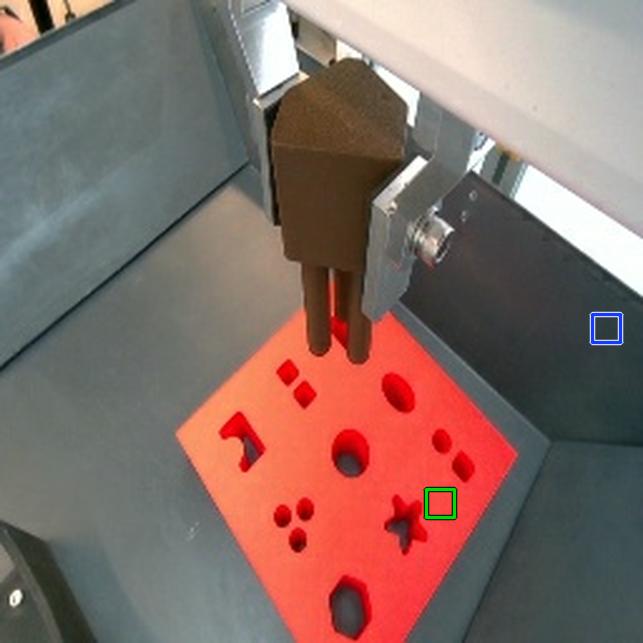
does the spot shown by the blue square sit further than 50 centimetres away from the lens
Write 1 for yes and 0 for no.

0

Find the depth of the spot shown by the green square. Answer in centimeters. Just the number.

34.8

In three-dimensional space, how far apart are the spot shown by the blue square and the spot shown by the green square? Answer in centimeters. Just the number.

18.7

